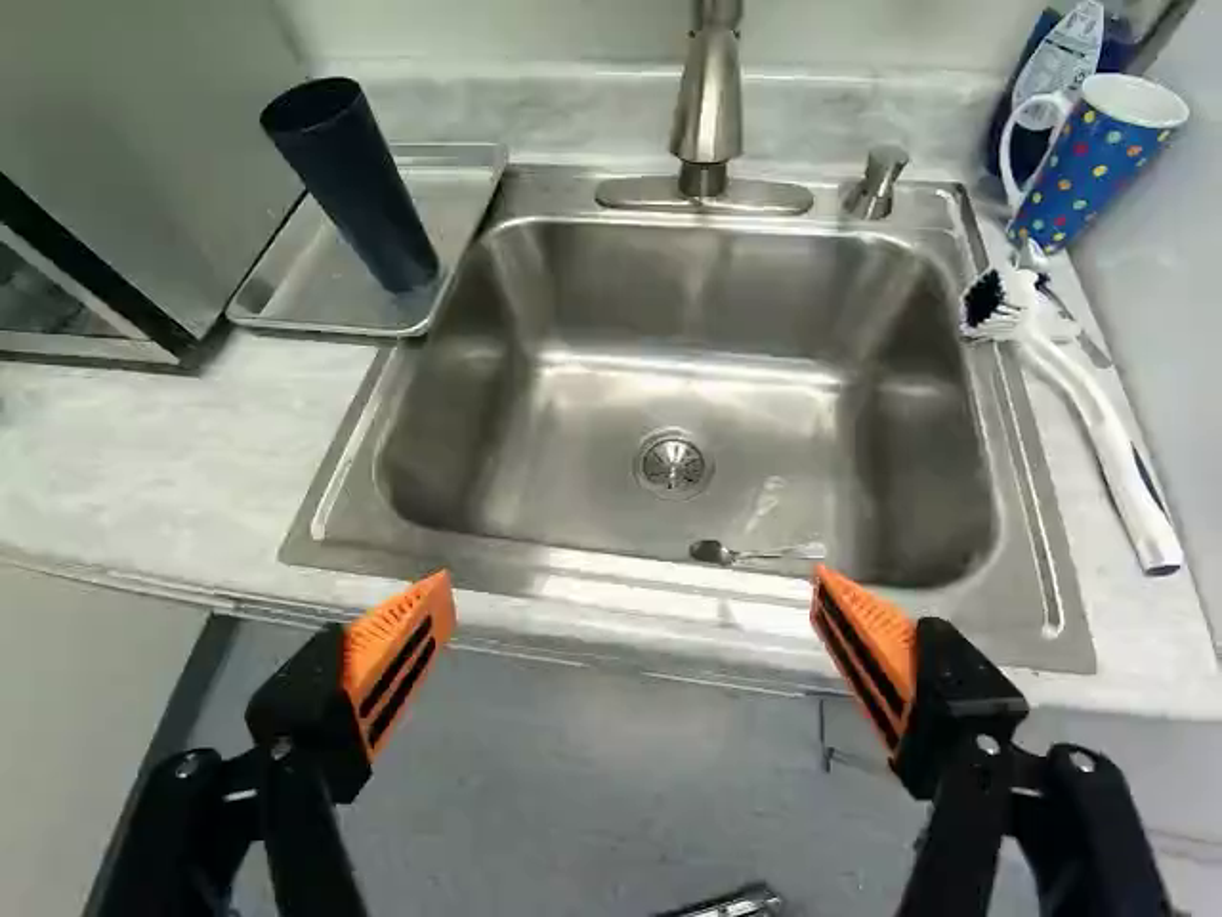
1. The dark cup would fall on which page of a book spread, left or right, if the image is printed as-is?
left
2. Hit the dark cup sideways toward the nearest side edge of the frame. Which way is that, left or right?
left
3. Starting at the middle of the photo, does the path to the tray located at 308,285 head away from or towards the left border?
towards
